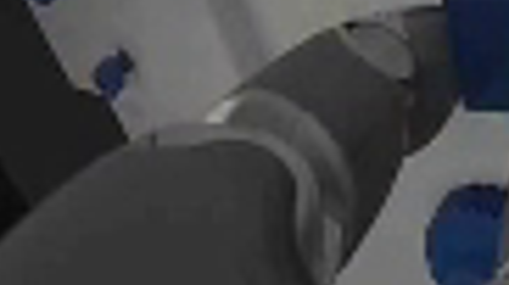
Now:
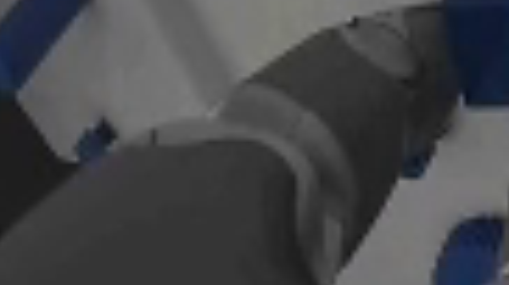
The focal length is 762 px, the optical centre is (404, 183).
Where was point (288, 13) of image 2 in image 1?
out of view
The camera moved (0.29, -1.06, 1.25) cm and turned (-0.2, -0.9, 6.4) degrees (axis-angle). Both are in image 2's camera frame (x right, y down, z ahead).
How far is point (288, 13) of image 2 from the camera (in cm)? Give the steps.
Same point in image 1: out of view, so can't triangulate
Depth by eye ~ 18.4 cm
